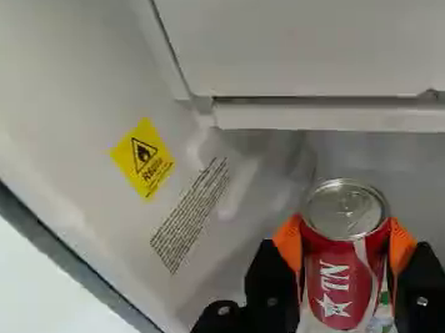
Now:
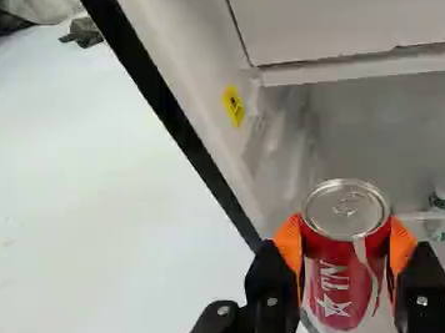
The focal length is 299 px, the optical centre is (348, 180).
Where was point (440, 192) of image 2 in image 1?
out of view
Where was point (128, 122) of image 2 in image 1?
hidden
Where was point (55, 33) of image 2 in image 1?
hidden
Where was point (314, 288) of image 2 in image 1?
moved
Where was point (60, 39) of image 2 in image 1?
hidden
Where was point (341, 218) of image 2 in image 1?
moved
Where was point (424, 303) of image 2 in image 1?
on the gripper
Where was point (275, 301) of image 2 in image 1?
on the gripper
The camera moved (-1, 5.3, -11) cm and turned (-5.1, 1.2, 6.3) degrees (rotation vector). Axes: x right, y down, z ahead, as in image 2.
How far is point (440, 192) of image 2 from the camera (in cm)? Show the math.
Same point in image 1: out of view, so can't triangulate
Depth by eye ≈ 51.8 cm
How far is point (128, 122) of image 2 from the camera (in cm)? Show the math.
Same point in image 1: hidden, so can't triangulate
Depth by eye ≈ 144.3 cm
